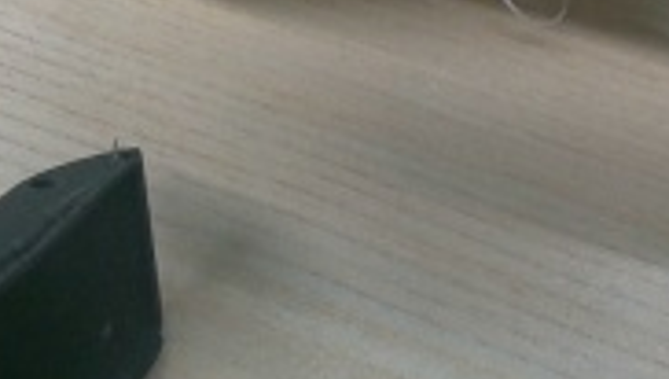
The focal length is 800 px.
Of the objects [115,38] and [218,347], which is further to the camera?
[115,38]

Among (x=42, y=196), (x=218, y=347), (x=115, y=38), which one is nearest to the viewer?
(x=42, y=196)

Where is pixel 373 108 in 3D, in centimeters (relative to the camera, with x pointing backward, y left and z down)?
(-11.1, -0.6, -1.1)

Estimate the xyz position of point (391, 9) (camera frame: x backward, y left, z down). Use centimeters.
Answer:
(-11.7, -0.9, -2.7)

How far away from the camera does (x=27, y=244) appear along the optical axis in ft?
0.227

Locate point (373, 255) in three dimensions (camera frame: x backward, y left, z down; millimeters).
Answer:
(-103, -5, 8)

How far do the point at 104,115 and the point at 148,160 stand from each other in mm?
10

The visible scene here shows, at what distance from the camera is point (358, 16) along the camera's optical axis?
0.117m

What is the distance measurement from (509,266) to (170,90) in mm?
54

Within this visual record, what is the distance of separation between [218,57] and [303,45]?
0.012m

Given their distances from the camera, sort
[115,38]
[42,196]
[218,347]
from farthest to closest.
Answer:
[115,38] > [218,347] > [42,196]

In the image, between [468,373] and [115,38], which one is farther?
[115,38]

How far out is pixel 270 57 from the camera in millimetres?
117

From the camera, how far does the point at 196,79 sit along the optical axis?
11.7 cm

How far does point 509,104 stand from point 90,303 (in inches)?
2.35

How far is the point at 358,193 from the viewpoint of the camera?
0.106 m

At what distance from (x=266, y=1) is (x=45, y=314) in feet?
0.211

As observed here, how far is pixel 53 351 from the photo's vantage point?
7.2 cm

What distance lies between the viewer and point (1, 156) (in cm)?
11.6

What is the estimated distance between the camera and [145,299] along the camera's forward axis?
0.286ft

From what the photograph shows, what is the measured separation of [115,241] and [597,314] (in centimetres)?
5.6

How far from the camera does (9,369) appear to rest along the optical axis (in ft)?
0.218

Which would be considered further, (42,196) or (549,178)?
(549,178)
